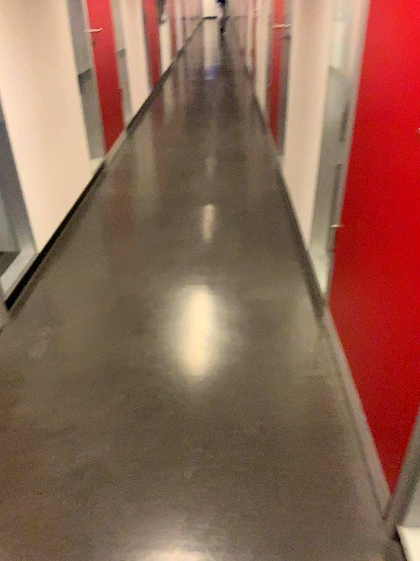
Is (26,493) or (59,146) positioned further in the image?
(59,146)

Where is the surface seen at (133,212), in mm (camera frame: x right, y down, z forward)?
(-539, -440, 3328)

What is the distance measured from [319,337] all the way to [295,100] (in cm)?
134

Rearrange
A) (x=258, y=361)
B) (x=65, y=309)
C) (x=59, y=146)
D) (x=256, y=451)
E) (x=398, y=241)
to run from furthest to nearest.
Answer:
1. (x=59, y=146)
2. (x=65, y=309)
3. (x=258, y=361)
4. (x=256, y=451)
5. (x=398, y=241)

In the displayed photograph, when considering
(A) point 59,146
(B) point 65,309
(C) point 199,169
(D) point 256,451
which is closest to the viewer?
(D) point 256,451

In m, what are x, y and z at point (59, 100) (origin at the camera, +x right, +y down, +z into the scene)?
(-0.98, -1.13, 3.05)

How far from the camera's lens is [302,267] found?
2.62 m

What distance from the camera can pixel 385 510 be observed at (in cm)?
132

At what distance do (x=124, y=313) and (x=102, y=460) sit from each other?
0.84 meters

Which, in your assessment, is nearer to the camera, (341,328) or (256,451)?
(256,451)

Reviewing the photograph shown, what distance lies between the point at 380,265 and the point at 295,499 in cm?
75

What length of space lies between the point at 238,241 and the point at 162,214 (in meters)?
0.66

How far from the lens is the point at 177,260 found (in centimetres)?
272

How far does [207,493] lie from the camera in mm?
1439

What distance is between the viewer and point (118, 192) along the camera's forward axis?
3.68 m

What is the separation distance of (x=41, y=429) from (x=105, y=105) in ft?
12.2

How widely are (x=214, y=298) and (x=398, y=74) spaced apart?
4.72 ft

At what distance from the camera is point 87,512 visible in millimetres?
1395

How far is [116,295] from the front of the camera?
2.41 metres

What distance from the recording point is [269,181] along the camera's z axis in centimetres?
379

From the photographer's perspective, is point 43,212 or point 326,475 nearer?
point 326,475

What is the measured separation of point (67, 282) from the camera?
252 centimetres

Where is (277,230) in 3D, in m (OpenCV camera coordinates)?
(0.45, -0.29, 3.06)
